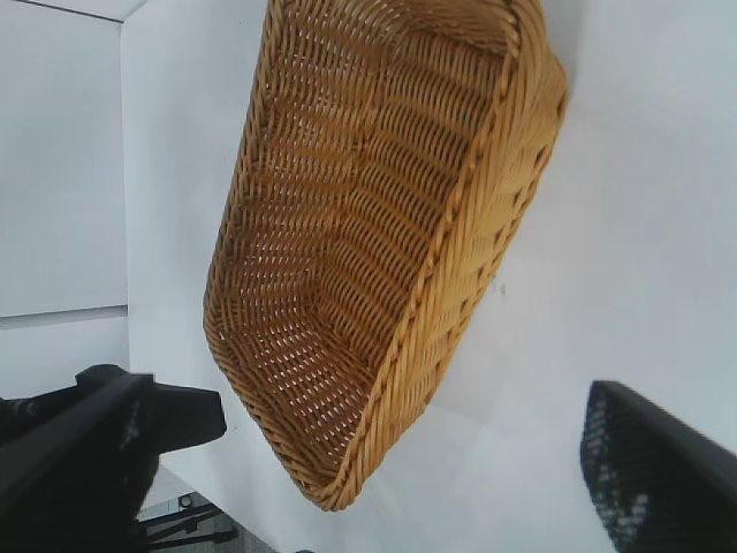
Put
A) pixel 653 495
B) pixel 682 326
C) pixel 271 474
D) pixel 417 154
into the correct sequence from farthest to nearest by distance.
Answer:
pixel 271 474 → pixel 417 154 → pixel 682 326 → pixel 653 495

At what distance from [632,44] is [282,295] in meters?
0.275

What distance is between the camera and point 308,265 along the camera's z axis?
44.4cm

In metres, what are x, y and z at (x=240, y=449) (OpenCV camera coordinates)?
(-0.129, 0.175, 0.574)

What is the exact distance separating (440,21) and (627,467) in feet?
0.919

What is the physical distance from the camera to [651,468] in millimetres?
101

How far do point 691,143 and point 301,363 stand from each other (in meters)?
0.267

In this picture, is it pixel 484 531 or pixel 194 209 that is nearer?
pixel 484 531

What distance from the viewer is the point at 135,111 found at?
0.741 m

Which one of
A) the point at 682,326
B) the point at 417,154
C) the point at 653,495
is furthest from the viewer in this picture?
the point at 417,154

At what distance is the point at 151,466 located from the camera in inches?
4.76

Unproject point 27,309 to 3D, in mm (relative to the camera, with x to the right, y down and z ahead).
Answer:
(-421, 54, 736)

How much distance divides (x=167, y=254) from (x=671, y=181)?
1.830 ft

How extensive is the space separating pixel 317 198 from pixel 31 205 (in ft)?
1.587

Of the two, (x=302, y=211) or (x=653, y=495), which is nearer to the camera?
(x=653, y=495)

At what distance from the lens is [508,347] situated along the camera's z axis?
1.097 ft

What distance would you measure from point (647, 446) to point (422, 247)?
0.277m

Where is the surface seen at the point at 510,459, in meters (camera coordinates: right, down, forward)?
(0.074, 0.108, 0.338)

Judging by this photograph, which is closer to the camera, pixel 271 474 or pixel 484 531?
pixel 484 531

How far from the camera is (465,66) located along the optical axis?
1.131 feet

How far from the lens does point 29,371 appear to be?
741 mm

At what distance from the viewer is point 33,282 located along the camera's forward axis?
2.421ft

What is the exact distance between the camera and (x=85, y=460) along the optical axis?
96 millimetres
